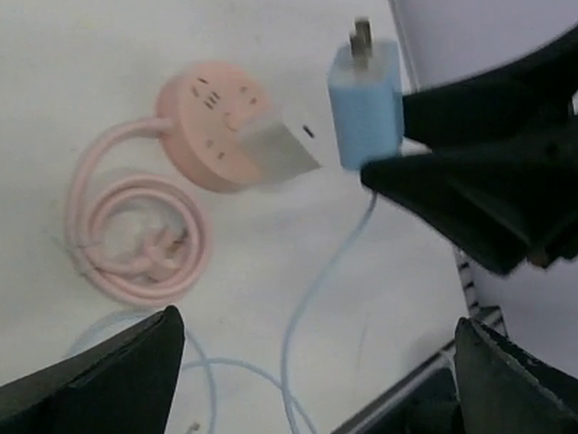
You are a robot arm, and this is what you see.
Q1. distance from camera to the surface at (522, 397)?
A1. roughly 9.0cm

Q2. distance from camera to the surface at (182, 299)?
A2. roughly 41.9cm

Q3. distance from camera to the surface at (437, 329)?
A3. roughly 66.9cm

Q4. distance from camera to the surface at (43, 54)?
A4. roughly 38.7cm

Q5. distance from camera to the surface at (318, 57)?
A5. roughly 60.1cm

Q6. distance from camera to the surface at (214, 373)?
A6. roughly 42.7cm

